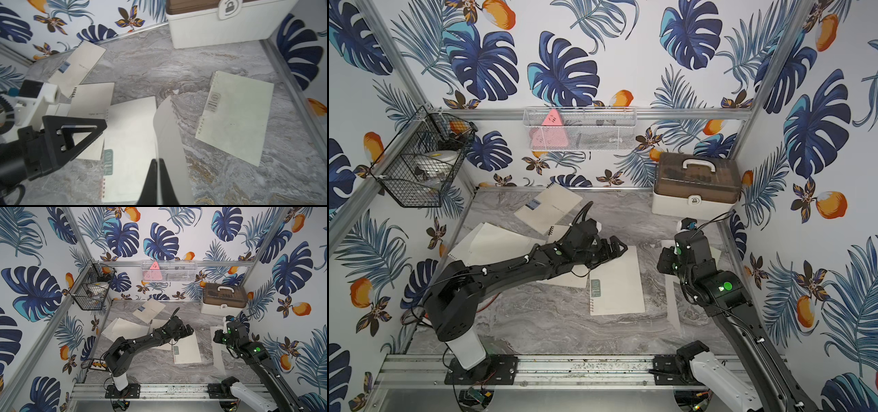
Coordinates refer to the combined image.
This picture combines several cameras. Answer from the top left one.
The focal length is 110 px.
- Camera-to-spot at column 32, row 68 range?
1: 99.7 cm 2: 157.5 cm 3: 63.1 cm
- 3
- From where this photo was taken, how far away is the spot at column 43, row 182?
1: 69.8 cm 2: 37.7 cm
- 2
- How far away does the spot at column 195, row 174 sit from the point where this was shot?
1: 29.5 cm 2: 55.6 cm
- 1
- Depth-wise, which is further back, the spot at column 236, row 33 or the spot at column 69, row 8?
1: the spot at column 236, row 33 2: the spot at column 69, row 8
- 2
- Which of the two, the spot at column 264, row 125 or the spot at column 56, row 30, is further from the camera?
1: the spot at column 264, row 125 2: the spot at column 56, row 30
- 2
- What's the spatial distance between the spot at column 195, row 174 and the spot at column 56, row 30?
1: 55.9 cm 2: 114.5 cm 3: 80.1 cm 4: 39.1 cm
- 3
